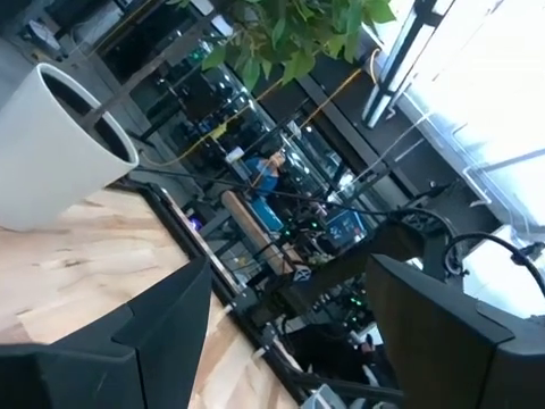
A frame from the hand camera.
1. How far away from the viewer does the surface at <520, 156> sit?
That's 398.6 centimetres.
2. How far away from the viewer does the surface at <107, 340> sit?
That's 5.8 centimetres.
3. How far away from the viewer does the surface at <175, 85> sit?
That's 470.4 centimetres.
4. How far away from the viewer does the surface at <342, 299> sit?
That's 234.8 centimetres.
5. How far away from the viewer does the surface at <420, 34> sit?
That's 293.1 centimetres.
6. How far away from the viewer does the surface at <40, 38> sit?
That's 349.8 centimetres.
